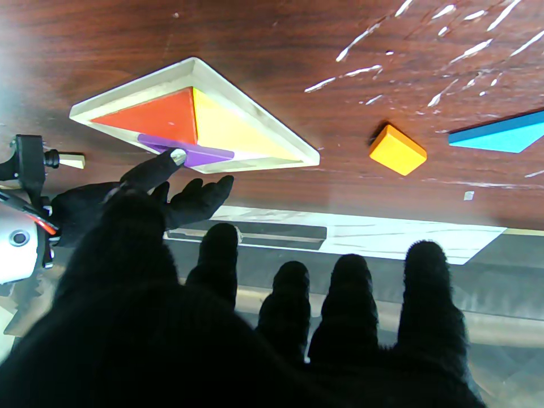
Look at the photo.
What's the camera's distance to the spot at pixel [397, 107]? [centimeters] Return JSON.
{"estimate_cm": 20.8}
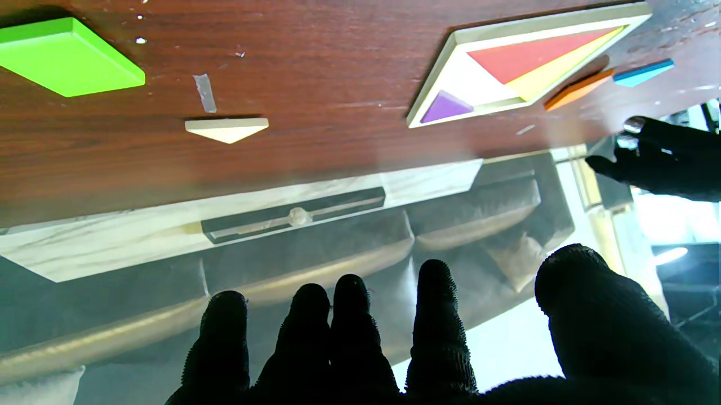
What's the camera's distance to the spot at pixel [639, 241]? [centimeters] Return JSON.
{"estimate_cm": 104.2}
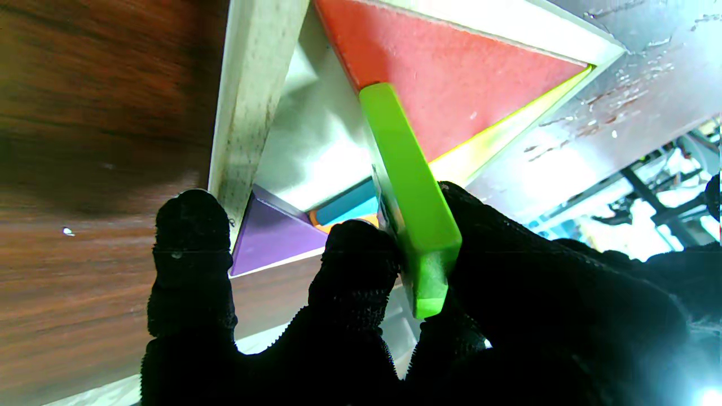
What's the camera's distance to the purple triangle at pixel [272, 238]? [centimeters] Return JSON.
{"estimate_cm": 14.2}
